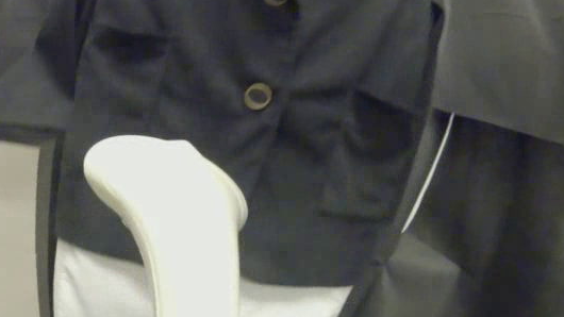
The jacket at pixel 247,65 appears at a camera distance of 314 mm.
The garment steamer at pixel 180,269 and the point at 345,49 differ in depth, and the closer of them is the garment steamer at pixel 180,269.
The depth of the point at 322,170 is 343 mm.
Of the point at 469,233 and the point at 125,86, the one nearer the lens is the point at 125,86.
